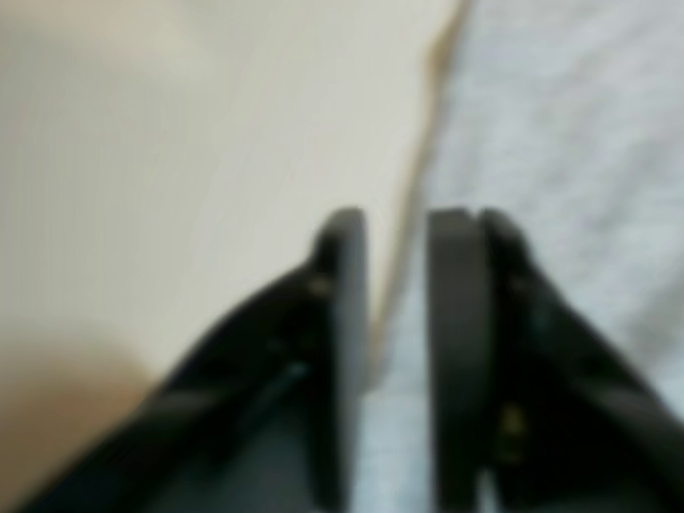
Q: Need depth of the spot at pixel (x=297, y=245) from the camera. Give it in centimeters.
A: Around 21.8 centimeters.
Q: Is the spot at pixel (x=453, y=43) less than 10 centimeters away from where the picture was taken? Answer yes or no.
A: No
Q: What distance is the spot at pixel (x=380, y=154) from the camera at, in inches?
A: Looks like 9.2 inches.
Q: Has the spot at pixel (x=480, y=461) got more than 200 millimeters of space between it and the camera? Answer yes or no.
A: No
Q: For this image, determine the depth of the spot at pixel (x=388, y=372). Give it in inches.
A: About 7.4 inches from the camera.
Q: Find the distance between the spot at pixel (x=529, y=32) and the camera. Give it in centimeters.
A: Roughly 25.7 centimeters.
